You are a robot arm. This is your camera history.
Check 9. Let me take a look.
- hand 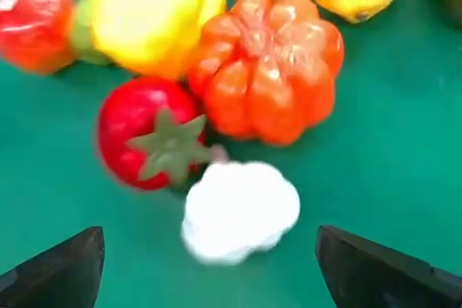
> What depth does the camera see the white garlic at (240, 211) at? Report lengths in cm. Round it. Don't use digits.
seventeen centimetres
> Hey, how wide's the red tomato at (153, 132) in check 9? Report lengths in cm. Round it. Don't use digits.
six centimetres
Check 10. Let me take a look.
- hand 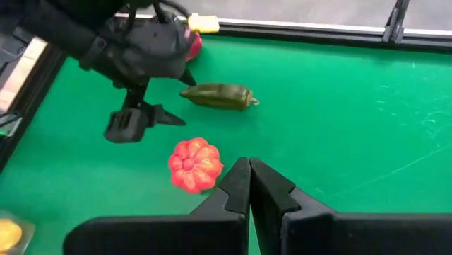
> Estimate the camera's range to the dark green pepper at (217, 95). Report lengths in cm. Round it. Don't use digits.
thirty-nine centimetres
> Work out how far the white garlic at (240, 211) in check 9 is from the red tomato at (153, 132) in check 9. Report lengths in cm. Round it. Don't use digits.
six centimetres
